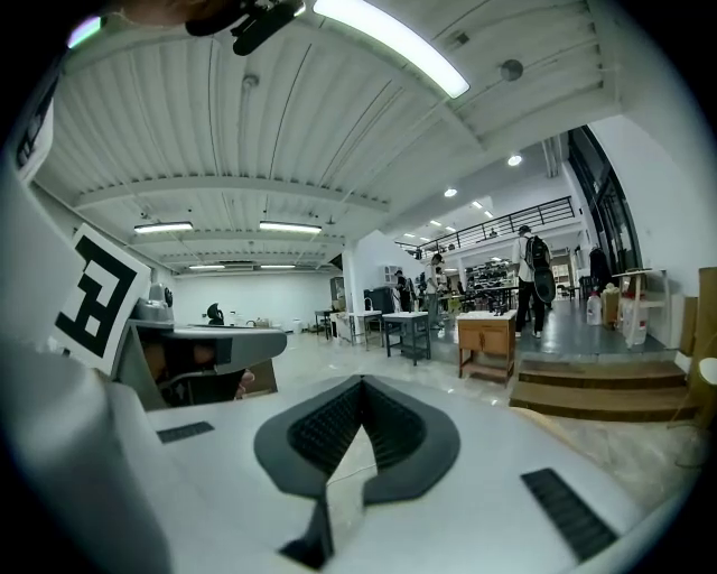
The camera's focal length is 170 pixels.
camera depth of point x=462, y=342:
68.1 in
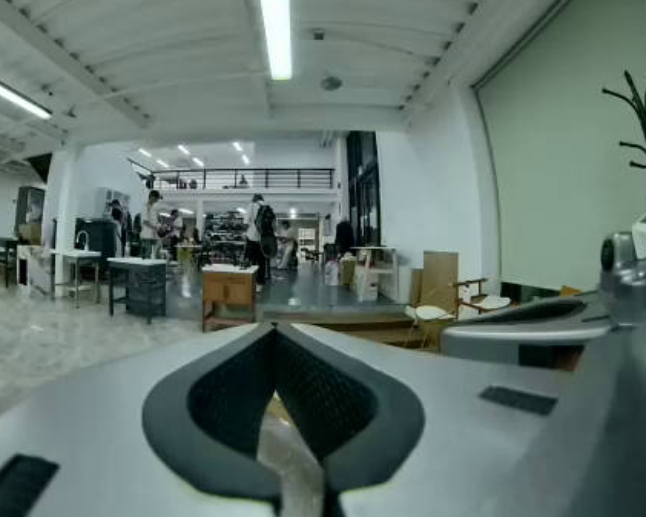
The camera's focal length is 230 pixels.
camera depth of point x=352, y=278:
163.7 in
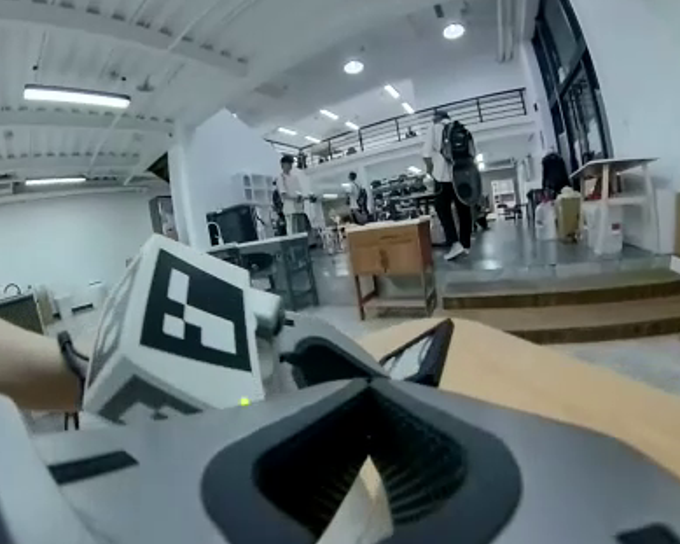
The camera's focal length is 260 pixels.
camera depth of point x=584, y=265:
58.1 in
